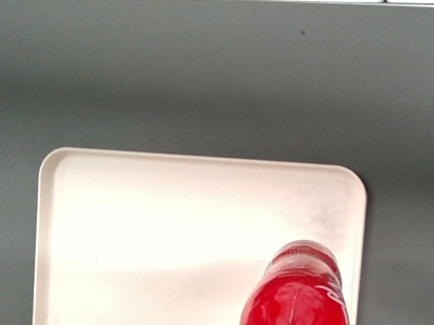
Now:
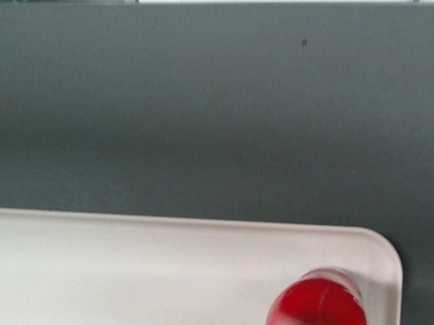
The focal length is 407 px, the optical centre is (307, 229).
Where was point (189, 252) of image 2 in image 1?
[219, 182]
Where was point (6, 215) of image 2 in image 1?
[88, 153]
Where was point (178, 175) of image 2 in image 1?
[211, 127]
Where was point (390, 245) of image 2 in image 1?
[359, 179]
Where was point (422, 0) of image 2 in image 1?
[389, 2]
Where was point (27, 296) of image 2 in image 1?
[105, 211]
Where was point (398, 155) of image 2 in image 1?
[367, 115]
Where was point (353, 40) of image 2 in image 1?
[338, 31]
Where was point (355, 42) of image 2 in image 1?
[339, 32]
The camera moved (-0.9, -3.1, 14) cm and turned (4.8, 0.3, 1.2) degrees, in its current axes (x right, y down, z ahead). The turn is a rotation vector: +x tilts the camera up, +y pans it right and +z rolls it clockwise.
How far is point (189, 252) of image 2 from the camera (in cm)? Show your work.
In image 1: (219, 182)
Lens distortion: small
Corrected for the turn = (219, 182) rotated by (-4.8, -0.3, -1.2) degrees = (217, 218)
Shift in y = 218 - 252 = -34 px
Pixels from centre = 218 - 229 = -11 px
Depth = (focal length * move down - pixels from centre * move ahead) / shift = (407 * (-3.1) - (-11) * 14) / (-34) = (-1261.7 - (-154)) / (-34) = -1107.7 / (-34) = 32.6 cm
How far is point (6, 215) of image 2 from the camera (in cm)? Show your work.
In image 1: (88, 153)
Lens distortion: small
Corrected for the turn = (88, 153) rotated by (-4.8, -0.3, -1.2) degrees = (87, 192)
Shift in x = 87 - 6 = 81 px
Pixels from centre = 87 - 307 = -220 px
Depth = (focal length * move right - pixels from centre * move ahead) / shift = (407 * (-0.9) - (-220) * 14) / 81 = (-366.3 - (-3080)) / 81 = 2713.7 / 81 = 33.5 cm
